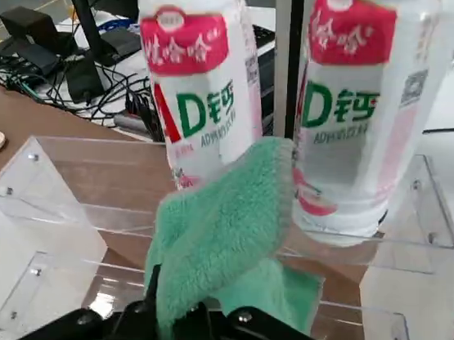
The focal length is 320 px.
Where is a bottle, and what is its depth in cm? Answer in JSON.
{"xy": [198, 41], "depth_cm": 13.6}
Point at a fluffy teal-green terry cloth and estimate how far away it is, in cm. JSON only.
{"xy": [220, 233], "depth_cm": 11.6}
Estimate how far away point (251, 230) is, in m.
0.114
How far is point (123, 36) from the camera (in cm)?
98.3
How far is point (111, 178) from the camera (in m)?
0.329
